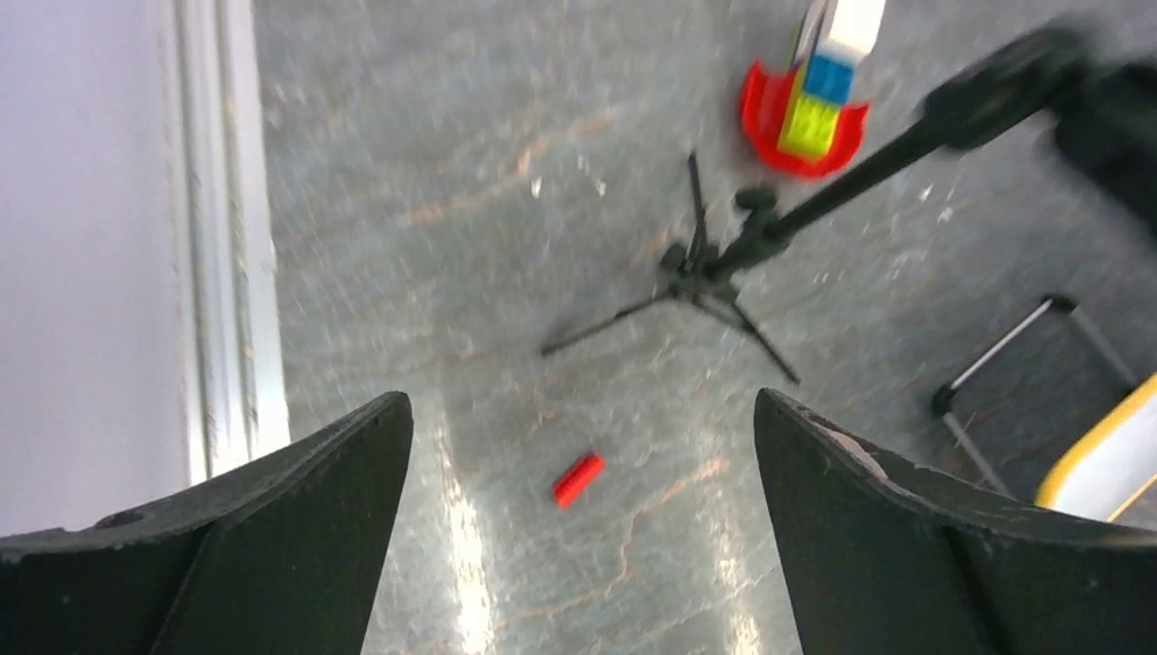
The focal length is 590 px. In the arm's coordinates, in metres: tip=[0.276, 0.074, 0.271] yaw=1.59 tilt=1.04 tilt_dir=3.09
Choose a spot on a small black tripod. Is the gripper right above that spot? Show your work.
Small black tripod: pixel (1030, 78)
Spot straight below the gripper: (538, 414)
Offset right in the picture: about 0.100 m
Offset up in the picture: about 0.072 m
Picture right, in the arm's axes = (cos(yaw), sin(yaw)) = (cos(1.59), sin(1.59)) = (-0.019, 1.000)
Picture up, in the arm's axes = (-sin(yaw), cos(yaw)) = (-1.000, -0.019)
Move = offset right * picture right + offset up * picture up = 0.100 * (-0.019, 1.000) + 0.072 * (-1.000, -0.019) = (-0.074, 0.099) m
Goal = tip + move = (0.276, 0.074) + (-0.074, 0.099) = (0.202, 0.173) m
Length of the move = sqrt((-0.074)^2 + 0.099^2) = 0.124 m
Lined up (within 0.02 m)? 0.124 >= 0.02, so no
